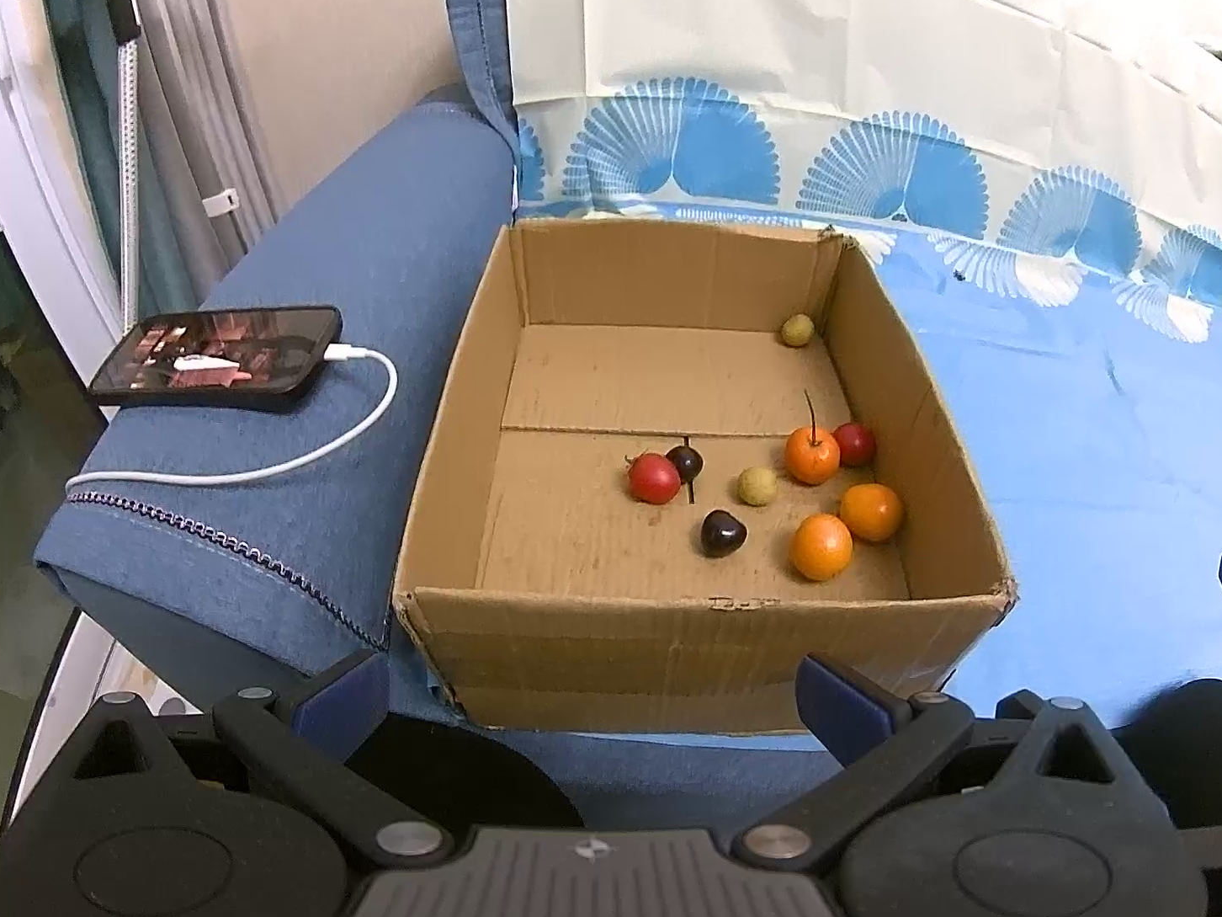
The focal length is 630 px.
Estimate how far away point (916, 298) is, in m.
0.59
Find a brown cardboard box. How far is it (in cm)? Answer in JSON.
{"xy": [560, 601], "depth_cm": 24.6}
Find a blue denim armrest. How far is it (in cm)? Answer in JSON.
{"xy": [391, 243], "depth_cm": 42.0}
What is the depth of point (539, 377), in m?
0.48
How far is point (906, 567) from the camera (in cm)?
35.6
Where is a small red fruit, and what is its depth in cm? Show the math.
Position in the image: (653, 479)
Edge pixels: (628, 479), (680, 479)
Size in the image = 680 - 628 = 52 px
Actual size ≈ 3.3 cm
Depth = focal length × actual size / size in the image = 630 × 3.3 / 52 = 40.0 cm
